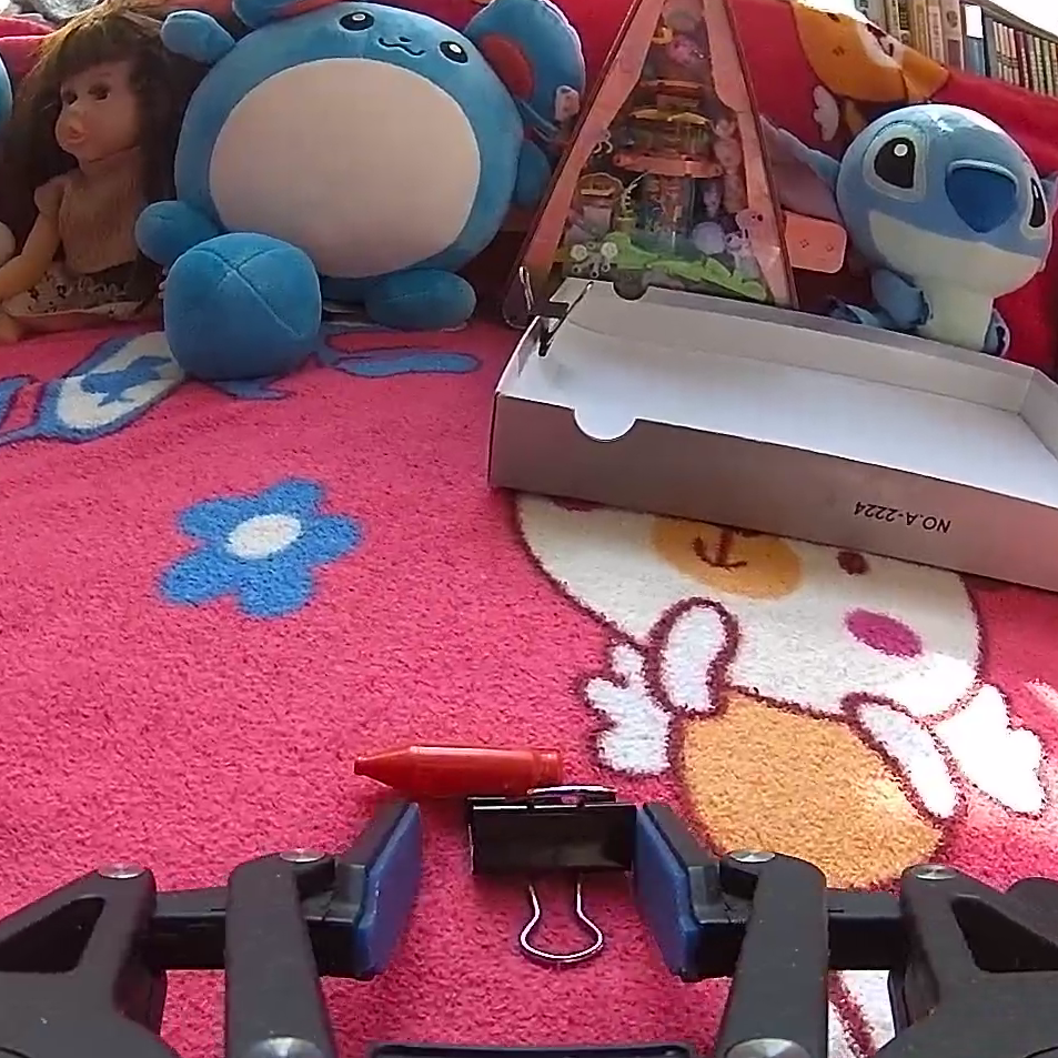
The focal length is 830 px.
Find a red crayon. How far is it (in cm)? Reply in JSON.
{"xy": [460, 769], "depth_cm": 17.2}
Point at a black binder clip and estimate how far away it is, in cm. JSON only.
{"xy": [551, 836], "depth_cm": 15.6}
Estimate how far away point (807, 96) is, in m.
0.464
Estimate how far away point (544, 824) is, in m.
0.156
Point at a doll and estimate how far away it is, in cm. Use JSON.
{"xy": [77, 198], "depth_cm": 41.3}
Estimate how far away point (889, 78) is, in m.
0.441
